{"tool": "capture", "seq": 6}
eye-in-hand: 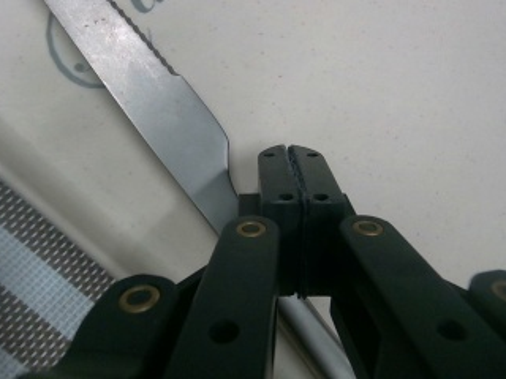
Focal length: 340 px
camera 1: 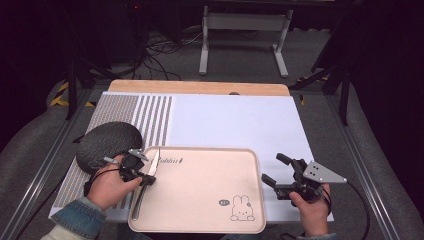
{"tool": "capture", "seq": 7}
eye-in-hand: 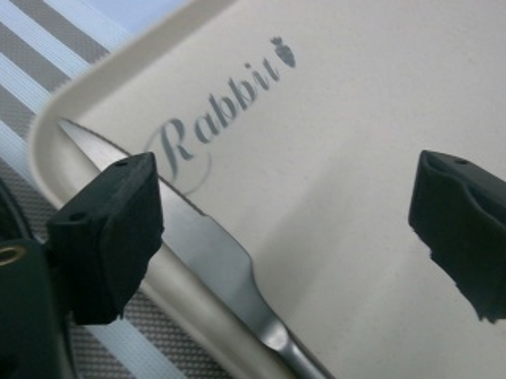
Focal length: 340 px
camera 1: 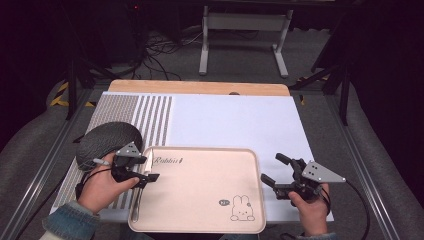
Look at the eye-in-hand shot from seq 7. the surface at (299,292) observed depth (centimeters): 13.6
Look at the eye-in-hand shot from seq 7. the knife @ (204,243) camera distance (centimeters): 13.9
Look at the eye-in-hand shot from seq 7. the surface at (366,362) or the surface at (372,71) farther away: surface at (372,71)
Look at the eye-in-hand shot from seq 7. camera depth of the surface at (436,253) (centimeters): 9.0
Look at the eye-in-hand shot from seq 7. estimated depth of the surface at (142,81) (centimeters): 16.4
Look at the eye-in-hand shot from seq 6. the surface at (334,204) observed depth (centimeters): 7.8
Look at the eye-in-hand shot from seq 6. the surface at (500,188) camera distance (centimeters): 13.2
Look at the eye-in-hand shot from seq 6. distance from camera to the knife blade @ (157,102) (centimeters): 10.7
